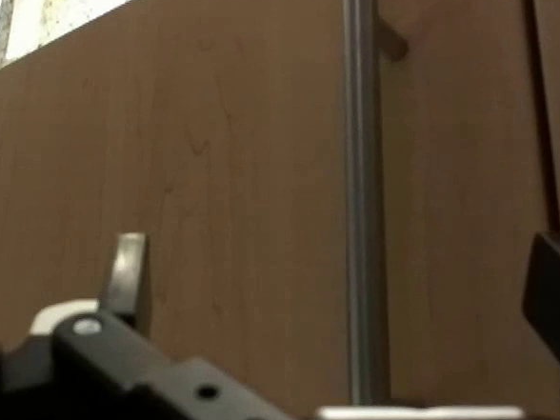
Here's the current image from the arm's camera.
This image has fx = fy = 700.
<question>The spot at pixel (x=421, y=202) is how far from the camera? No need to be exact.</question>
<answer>Somewhere near 24 cm.</answer>
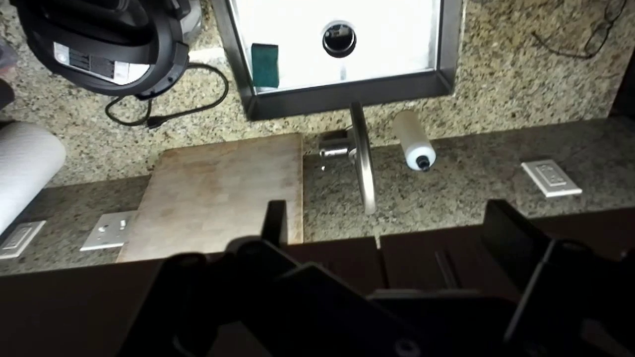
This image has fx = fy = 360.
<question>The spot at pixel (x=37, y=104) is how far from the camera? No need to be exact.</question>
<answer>Somewhere near 89 cm.</answer>
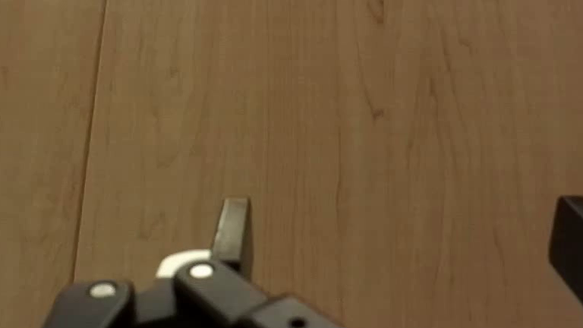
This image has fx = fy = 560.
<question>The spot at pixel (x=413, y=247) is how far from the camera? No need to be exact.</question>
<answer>Somewhere near 29 cm.</answer>
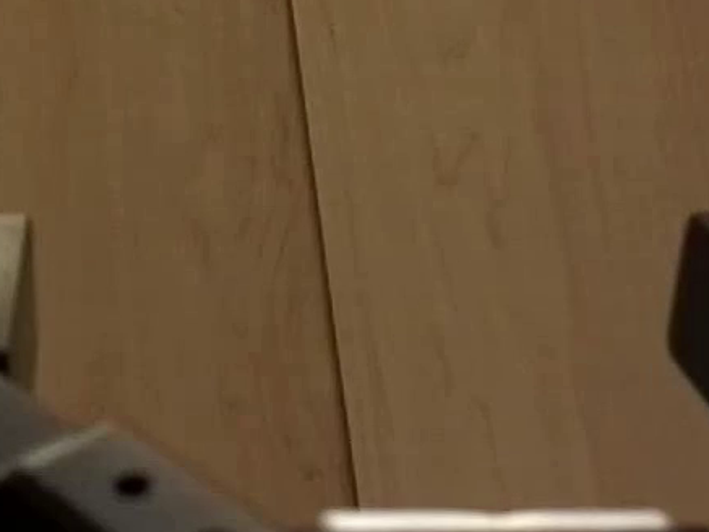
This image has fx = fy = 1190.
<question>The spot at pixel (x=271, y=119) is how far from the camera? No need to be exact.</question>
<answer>Somewhere near 51 cm.</answer>
